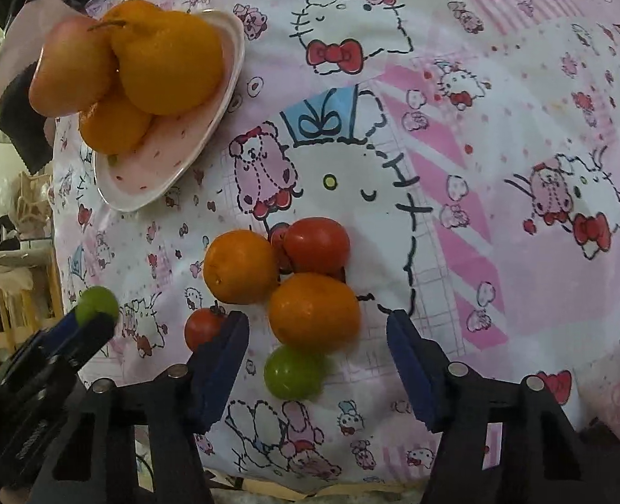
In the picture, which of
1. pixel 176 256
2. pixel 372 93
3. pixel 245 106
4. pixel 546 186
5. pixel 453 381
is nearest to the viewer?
pixel 453 381

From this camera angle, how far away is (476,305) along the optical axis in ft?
0.396

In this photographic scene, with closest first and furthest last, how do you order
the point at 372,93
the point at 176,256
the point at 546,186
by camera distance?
the point at 546,186 → the point at 372,93 → the point at 176,256

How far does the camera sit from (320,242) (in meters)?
0.136

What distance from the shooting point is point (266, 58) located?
0.551 feet

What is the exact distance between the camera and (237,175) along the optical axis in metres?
0.177

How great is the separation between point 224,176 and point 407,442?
0.682ft

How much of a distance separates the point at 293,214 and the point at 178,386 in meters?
0.116

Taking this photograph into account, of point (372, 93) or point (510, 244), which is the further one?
point (372, 93)

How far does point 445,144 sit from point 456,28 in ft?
0.282

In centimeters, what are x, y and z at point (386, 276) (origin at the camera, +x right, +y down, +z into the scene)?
(3.9, 1.3, 13.9)

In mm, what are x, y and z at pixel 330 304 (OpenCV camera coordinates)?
(9, 24, 126)

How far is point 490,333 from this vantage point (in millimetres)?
118

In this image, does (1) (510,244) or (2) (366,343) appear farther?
(2) (366,343)

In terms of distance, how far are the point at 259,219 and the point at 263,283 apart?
0.144 feet

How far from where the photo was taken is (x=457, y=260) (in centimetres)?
12.3

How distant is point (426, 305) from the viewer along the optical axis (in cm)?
13.0

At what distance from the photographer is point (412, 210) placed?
0.132 m

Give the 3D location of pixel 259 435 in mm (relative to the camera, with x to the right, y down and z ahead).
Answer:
(-37, 130, 166)

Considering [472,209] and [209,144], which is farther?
[209,144]

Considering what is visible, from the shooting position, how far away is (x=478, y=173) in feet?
0.382

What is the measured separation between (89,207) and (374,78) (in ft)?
1.075

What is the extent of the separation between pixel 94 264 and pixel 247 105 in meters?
0.234
